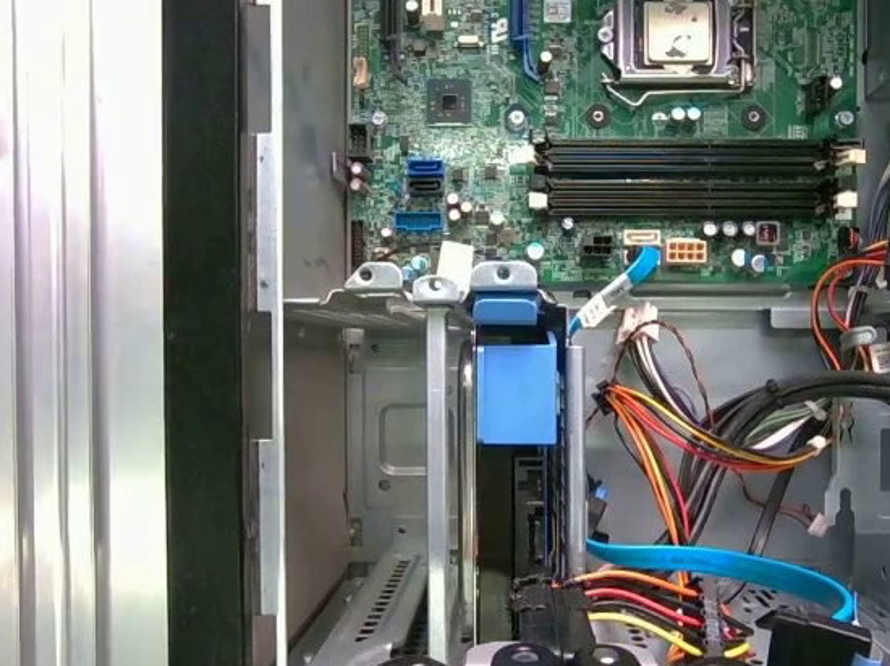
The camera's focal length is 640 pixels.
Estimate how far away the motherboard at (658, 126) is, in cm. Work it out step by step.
Physical size ≈ 24.6 cm
Edges: (350, 126), (856, 126)
Size in pixels = 856 − 350 = 506 px
Distance from the camera = focal length × physical size ÷ size in pixels = 640 × 24.6 ÷ 506 = 31.1 cm
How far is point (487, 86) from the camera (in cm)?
31.0
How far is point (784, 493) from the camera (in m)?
0.313
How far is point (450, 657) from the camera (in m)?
0.177
